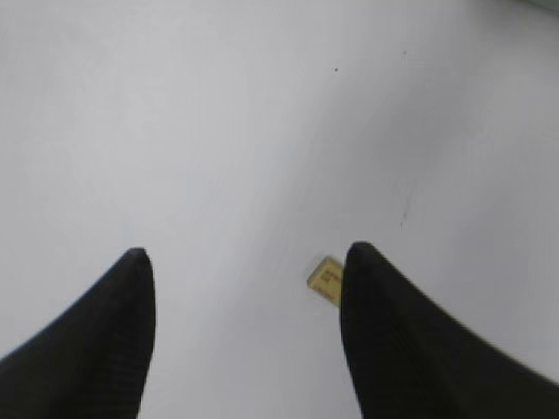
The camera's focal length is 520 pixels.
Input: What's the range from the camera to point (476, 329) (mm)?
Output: about 358 millimeters
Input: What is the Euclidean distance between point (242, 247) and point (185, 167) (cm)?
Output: about 6.3 centimeters
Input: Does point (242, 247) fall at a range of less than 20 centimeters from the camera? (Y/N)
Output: N
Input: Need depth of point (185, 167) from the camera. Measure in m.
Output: about 0.321 meters
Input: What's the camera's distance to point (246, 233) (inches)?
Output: about 13.1 inches
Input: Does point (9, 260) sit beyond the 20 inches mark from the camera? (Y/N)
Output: N
